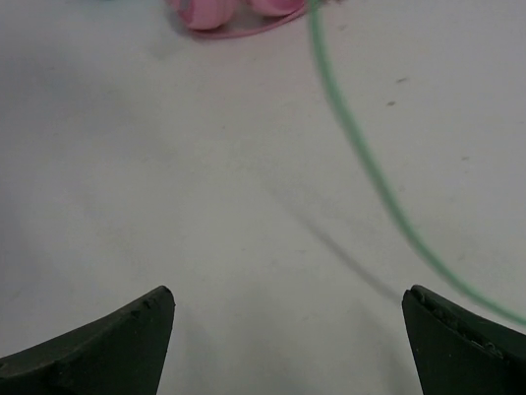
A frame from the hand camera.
Q1. Distance of the pink corded headphones @ (204, 15) from the gripper fingertips? No need to be exact.
A1. 29 centimeters

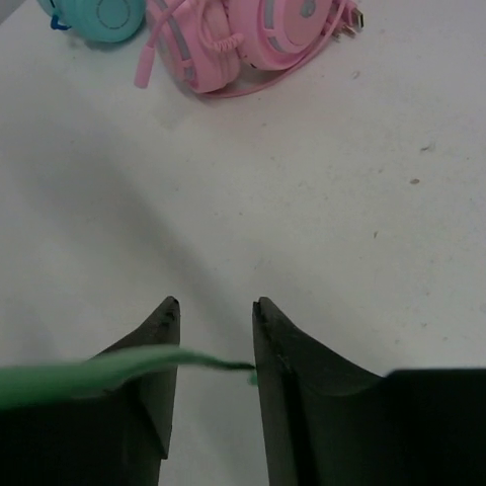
Q2. Distance of the pink corded headphones @ (204, 37) from the gripper fingertips? No need to be exact.
A2. 22 centimeters

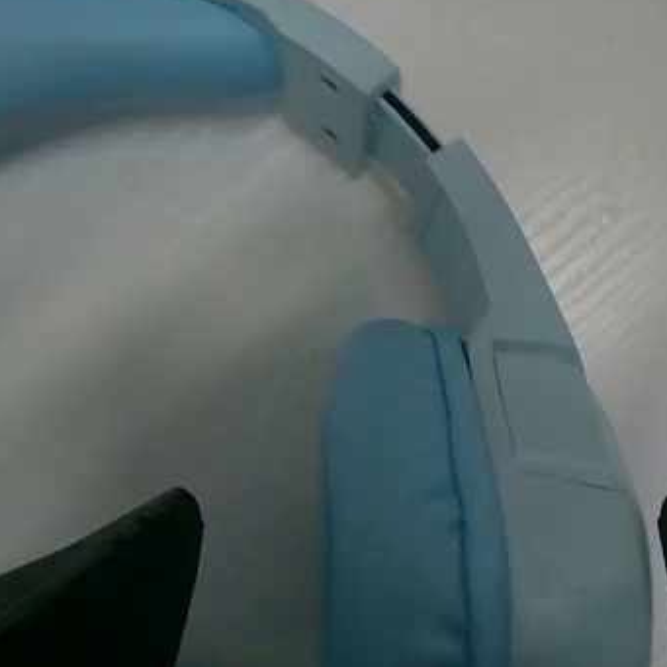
Q3. Distance of the light blue headphones @ (489, 638) from the gripper fingertips? No need to be exact.
A3. 5 centimeters

